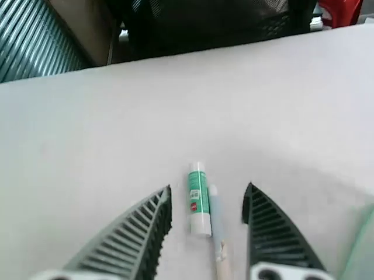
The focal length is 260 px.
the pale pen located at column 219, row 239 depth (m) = 0.258
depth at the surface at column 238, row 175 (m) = 0.301
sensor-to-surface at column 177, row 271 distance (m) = 0.253
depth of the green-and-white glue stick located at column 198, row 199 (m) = 0.271
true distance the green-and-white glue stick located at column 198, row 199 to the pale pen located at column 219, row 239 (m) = 0.043
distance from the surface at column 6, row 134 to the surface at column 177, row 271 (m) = 0.324
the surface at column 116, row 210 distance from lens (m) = 0.298
